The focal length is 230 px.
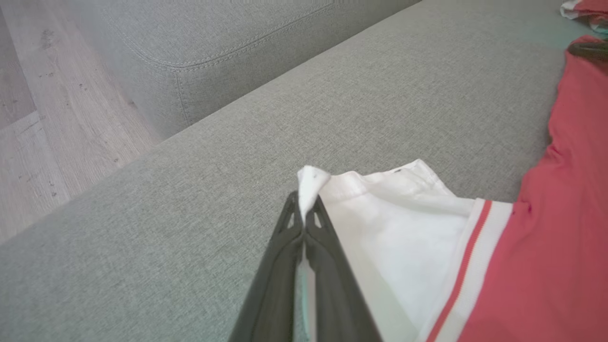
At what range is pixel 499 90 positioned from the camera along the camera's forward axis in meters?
0.189

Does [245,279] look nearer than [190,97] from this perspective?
Yes

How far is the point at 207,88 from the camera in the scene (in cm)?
26.0

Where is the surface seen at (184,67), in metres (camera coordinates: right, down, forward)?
(-0.131, -0.126, 0.248)

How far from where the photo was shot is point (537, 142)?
164mm

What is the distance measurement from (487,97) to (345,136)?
0.128m

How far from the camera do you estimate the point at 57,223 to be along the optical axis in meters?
0.138

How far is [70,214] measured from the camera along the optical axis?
0.141 m

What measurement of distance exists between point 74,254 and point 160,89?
0.651 ft

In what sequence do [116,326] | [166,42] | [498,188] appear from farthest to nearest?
[166,42]
[498,188]
[116,326]

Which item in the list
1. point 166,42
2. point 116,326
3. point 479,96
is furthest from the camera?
point 166,42

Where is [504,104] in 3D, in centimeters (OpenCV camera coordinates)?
(16.3, -6.3, 18.1)

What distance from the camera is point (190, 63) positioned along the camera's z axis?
0.249 m

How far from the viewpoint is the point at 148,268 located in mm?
122

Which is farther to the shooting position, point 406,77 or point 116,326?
point 406,77

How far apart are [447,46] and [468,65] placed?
0.030 meters

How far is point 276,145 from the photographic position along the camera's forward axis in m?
0.162

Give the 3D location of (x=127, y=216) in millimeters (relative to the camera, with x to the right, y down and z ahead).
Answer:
(-108, 21, 138)

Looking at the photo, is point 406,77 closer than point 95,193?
No

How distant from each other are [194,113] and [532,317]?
324mm

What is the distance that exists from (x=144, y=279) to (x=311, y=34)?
1.061 feet

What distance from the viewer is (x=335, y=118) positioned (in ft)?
0.567

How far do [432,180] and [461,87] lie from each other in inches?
3.99
